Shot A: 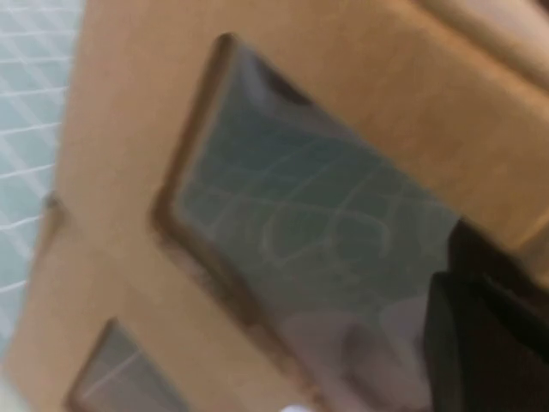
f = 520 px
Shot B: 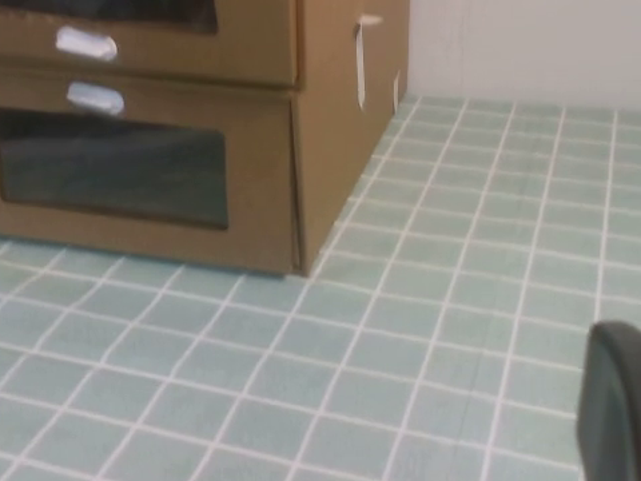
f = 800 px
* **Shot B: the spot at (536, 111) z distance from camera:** 791 mm.
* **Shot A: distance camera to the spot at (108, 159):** 179 mm.
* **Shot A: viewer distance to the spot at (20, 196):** 394 mm.
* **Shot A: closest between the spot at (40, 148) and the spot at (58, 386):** The spot at (58, 386).
